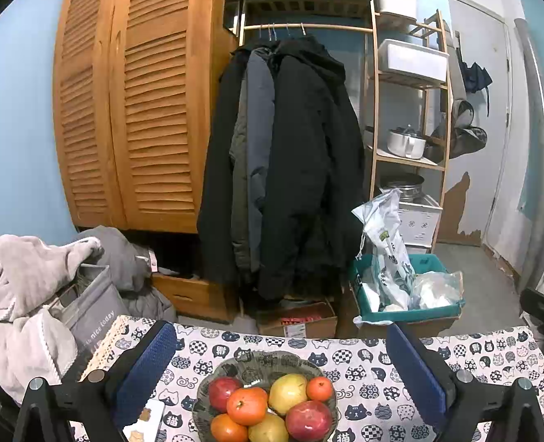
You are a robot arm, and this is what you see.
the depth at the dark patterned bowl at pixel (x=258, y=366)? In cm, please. I'd estimate 44.5 cm.
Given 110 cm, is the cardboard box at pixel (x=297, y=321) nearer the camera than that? yes
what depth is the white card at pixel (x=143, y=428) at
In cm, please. The white card at pixel (x=143, y=428) sits about 29.1 cm away.
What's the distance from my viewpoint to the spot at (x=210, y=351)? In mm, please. I'd estimate 475 mm.
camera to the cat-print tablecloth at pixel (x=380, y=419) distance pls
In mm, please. Roughly 305 mm.
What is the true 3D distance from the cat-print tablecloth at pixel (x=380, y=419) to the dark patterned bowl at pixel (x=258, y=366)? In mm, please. Close to 262 mm.
